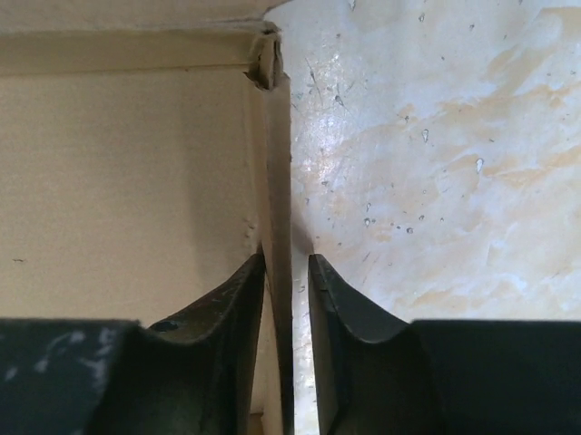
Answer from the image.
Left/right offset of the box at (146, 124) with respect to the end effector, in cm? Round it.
left by 4 centimetres

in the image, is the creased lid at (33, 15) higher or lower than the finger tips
higher

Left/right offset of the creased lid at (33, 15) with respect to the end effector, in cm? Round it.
left by 7 centimetres

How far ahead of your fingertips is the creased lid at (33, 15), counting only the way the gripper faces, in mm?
approx. 30 millimetres

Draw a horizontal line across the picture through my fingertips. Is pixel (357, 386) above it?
no

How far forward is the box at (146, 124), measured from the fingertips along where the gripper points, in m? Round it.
approx. 0.02 metres

